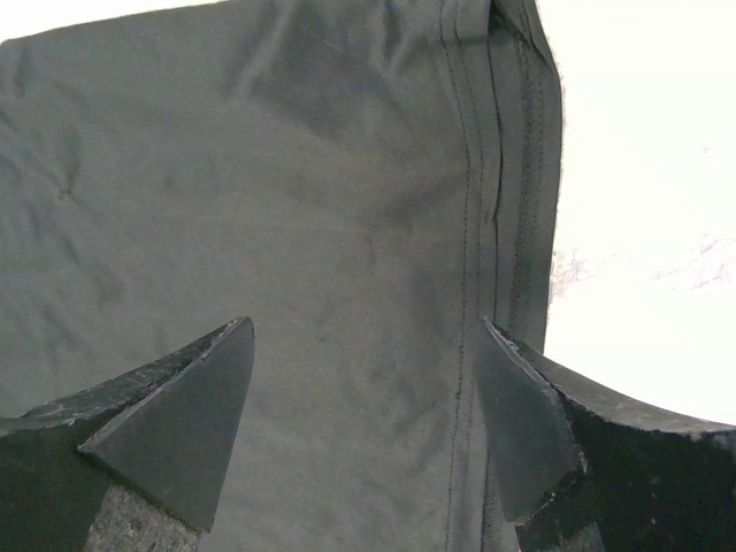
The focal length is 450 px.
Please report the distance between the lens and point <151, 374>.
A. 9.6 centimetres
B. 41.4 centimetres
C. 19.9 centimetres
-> A
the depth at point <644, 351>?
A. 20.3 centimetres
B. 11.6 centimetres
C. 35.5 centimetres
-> A
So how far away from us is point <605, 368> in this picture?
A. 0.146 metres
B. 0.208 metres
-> B
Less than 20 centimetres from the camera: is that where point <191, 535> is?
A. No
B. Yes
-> B
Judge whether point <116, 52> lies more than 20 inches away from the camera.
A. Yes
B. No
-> B
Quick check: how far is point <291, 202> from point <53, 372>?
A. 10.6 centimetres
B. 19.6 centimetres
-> B
